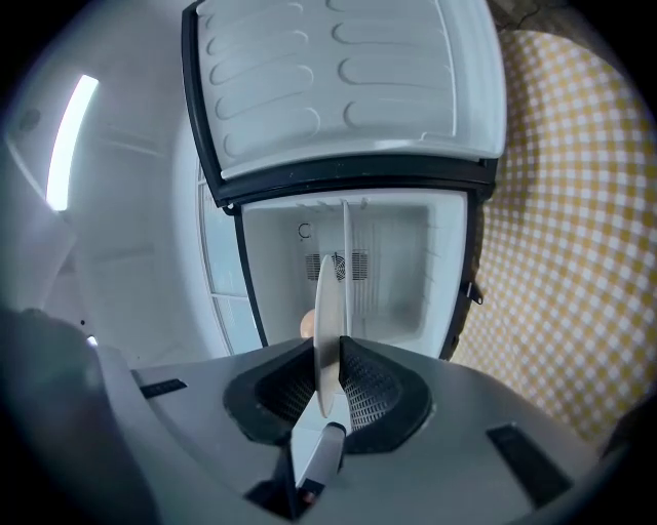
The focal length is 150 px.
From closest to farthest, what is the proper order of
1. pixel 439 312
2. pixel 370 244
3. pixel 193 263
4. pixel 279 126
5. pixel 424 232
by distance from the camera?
pixel 279 126, pixel 439 312, pixel 424 232, pixel 370 244, pixel 193 263

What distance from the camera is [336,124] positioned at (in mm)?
154

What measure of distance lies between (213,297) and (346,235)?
1.649 m

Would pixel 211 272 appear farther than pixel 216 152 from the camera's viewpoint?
Yes

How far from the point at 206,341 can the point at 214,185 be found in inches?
86.01

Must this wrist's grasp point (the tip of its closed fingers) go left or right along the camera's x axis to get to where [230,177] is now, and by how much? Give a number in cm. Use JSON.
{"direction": "left", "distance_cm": 14.6}

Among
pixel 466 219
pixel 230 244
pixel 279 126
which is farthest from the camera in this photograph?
pixel 230 244

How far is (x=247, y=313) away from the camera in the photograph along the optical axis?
130.3 centimetres

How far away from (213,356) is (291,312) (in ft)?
6.842

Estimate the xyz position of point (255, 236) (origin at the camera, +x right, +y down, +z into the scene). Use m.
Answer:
(-0.157, -0.057, 0.311)

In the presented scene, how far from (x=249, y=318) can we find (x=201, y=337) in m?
0.999

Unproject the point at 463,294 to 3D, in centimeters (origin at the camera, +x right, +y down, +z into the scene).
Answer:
(26.4, 6.2, 24.6)

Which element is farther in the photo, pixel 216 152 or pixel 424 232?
pixel 424 232

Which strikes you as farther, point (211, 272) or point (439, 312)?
point (211, 272)

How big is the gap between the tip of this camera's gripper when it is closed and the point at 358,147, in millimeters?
207

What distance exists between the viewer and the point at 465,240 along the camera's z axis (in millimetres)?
224

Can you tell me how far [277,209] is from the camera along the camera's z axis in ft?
1.020

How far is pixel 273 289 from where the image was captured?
382 mm

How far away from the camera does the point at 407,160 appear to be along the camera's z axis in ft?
0.540

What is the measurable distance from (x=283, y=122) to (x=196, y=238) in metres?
1.655

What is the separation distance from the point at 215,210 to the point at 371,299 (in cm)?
145.1

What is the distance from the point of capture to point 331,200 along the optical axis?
27.1cm

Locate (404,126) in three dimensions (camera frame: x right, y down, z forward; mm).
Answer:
(90, -162, 138)

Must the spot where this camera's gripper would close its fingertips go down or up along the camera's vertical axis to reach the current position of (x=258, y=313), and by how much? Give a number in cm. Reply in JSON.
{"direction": "down", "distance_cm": 6.3}

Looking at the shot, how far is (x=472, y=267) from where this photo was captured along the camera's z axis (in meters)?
0.232

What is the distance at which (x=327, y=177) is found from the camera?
0.193 meters

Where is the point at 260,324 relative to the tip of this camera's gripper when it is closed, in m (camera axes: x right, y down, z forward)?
(-0.156, 0.094, 0.233)
